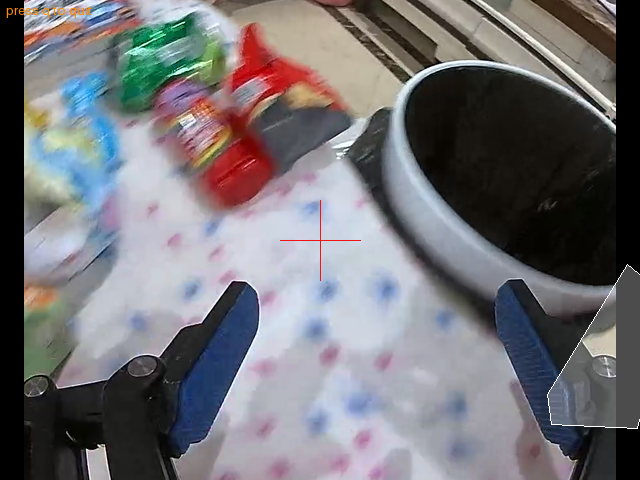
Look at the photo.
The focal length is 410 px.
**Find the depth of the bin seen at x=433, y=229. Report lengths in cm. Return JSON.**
{"answer_cm": 18.8}

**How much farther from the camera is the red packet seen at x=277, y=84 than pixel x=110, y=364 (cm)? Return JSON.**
{"answer_cm": 3.0}

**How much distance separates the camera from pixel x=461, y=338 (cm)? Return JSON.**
{"answer_cm": 18.3}

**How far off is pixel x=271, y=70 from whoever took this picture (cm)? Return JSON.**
{"answer_cm": 20.2}

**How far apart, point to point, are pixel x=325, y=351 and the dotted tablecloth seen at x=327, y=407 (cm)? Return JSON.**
{"answer_cm": 2.6}

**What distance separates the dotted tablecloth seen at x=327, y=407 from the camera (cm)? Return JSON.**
{"answer_cm": 16.4}

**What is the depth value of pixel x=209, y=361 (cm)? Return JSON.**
{"answer_cm": 8.8}

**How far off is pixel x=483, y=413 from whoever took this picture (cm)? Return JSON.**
{"answer_cm": 16.4}

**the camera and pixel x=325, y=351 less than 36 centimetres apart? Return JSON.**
{"answer": true}

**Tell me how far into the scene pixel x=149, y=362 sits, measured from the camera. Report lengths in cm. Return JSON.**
{"answer_cm": 8.1}

